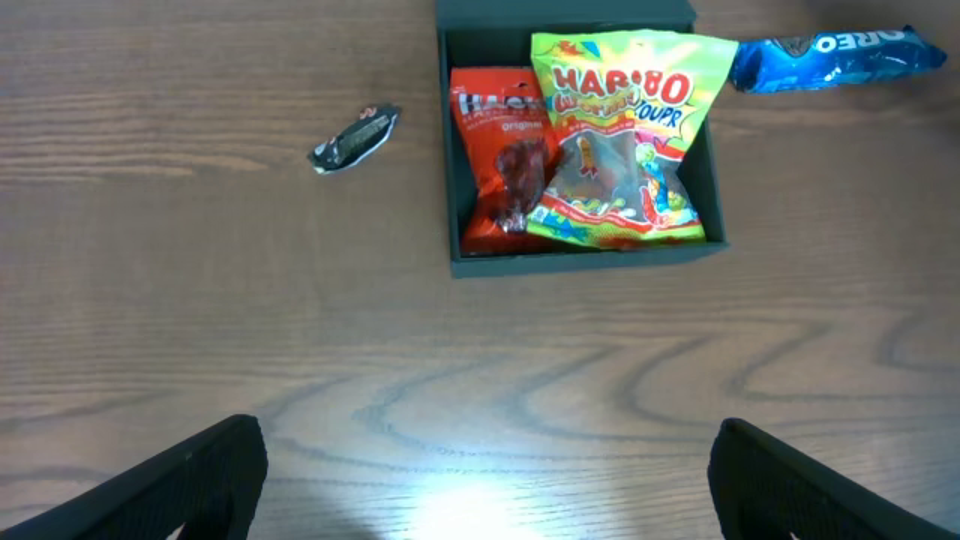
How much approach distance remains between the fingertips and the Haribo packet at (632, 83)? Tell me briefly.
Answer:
Approx. 305 millimetres.
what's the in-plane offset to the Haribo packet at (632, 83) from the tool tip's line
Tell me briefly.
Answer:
Translate 107 millimetres to the right and 39 millimetres up.
